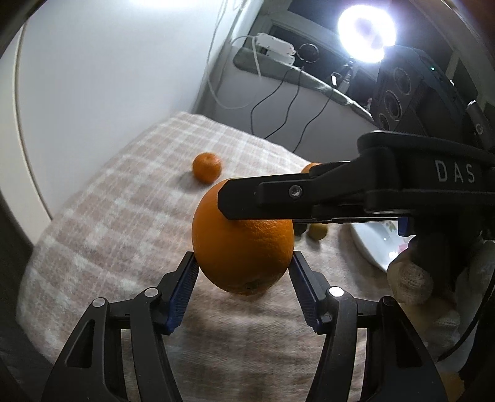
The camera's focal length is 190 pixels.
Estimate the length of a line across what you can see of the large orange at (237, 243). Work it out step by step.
Physical span: about 6.1 cm
Endpoints: (194, 216), (284, 272)
Span in the image = sqrt((284 - 194)^2 + (272 - 216)^2) = 106 px
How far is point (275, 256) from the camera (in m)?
0.10
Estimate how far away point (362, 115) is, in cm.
55.0
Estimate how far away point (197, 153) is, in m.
0.28
